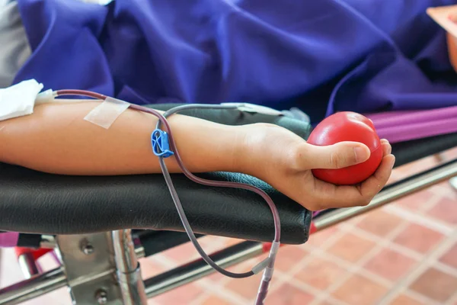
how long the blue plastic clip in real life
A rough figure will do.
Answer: It measures roughly 3 cm.
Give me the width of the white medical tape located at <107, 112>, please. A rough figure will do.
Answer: Roughly 2 cm.
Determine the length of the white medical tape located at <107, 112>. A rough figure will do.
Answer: 4 cm end to end.
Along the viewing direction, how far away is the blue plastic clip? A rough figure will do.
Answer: It's roughly 76 cm from the lens.
